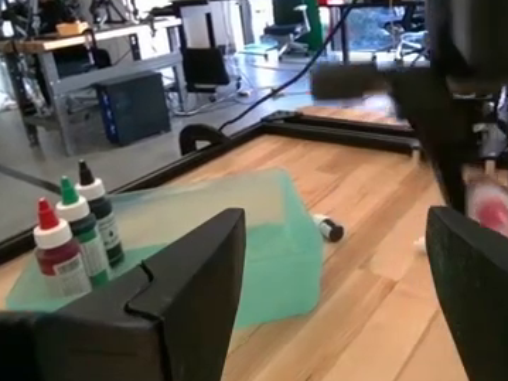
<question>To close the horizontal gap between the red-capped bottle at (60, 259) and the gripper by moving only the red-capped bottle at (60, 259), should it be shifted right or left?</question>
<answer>Right</answer>
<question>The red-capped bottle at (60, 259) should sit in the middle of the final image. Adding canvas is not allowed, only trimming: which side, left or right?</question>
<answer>Right</answer>
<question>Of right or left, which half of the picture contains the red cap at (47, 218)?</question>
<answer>Left</answer>
